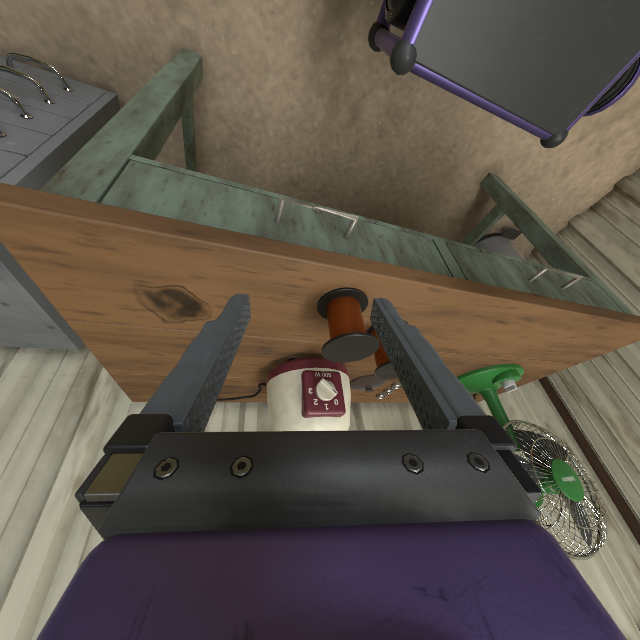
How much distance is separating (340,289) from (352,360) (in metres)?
0.106

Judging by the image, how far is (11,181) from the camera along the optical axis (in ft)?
1.441

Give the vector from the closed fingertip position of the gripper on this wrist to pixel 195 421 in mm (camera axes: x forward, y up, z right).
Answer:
(-86, -42, -36)

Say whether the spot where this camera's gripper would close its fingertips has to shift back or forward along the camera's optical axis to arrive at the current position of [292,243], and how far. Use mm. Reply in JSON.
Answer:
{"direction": "forward", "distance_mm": 180}

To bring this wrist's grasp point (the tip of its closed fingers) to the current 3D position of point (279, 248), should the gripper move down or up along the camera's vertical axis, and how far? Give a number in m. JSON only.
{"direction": "up", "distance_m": 0.079}

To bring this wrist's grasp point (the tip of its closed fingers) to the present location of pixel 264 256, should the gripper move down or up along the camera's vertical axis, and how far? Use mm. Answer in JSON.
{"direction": "up", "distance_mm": 67}

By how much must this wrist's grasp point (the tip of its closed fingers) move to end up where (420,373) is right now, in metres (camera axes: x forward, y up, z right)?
(-0.068, -0.030, 0.045)

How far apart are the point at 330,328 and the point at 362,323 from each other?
0.148 feet

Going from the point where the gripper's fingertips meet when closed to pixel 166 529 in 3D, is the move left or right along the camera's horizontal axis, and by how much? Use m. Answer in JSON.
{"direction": "left", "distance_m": 0.021}

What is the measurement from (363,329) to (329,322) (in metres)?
0.050

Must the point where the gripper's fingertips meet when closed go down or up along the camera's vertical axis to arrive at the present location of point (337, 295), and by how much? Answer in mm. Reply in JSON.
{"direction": "up", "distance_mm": 27}

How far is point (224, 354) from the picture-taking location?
0.110 metres

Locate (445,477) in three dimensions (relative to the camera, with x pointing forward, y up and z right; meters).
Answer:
(0.053, -0.033, 0.027)

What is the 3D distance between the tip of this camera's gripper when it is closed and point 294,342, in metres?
0.310

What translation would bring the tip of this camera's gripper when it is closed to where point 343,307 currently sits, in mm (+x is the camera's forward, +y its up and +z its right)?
(183, 9, 38)

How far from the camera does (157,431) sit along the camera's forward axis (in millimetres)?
67

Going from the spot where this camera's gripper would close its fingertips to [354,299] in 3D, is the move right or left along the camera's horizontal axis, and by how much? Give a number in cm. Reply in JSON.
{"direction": "right", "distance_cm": 5.6}

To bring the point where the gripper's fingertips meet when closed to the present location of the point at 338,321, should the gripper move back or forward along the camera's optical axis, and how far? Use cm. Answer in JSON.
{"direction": "forward", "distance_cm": 17.4}

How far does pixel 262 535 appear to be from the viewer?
0.139ft

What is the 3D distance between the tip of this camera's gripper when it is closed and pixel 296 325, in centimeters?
25.9
